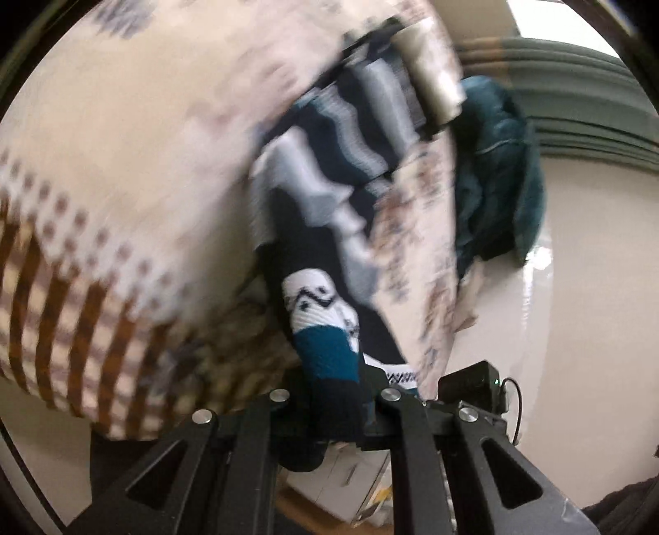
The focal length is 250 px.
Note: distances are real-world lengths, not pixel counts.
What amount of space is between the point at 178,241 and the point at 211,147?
9.0cm

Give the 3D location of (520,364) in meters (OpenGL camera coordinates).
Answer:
(0.781, -0.355, -0.797)

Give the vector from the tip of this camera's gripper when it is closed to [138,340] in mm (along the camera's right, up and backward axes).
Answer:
(-158, -15, -25)

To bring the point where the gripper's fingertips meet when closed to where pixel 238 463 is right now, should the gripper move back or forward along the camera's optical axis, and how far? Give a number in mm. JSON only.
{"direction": "back", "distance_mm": 81}

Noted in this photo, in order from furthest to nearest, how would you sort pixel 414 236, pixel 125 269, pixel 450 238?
pixel 450 238
pixel 414 236
pixel 125 269

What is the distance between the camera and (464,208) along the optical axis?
29.93 inches

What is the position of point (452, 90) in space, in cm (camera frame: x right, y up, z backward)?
(29.2, 46.3, -43.5)

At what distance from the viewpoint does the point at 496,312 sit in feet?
3.17

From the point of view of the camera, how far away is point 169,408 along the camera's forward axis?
0.17m

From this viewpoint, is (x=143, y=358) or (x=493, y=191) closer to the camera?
(x=143, y=358)

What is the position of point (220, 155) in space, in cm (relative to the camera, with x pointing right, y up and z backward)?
(-10.4, 11.4, -19.6)

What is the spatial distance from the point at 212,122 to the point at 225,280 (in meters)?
0.15

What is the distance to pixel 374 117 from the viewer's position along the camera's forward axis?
297 mm

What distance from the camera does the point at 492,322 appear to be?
952 mm

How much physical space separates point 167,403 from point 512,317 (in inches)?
47.52

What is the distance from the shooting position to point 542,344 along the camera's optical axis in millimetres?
782

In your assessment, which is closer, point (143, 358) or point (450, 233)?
point (143, 358)

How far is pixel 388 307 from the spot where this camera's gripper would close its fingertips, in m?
0.33

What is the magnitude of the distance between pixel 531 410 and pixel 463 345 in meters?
0.44

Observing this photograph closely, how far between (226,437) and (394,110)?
1.434ft

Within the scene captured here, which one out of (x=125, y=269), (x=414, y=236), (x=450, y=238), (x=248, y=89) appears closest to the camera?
(x=125, y=269)

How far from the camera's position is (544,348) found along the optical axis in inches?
30.34

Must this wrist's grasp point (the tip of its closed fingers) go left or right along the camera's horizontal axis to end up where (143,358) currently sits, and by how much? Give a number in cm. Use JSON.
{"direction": "left", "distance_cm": 15.7}

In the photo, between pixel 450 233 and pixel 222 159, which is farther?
pixel 450 233

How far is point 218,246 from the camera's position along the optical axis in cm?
20.7

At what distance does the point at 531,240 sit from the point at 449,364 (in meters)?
0.65

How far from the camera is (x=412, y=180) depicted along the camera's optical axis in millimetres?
493
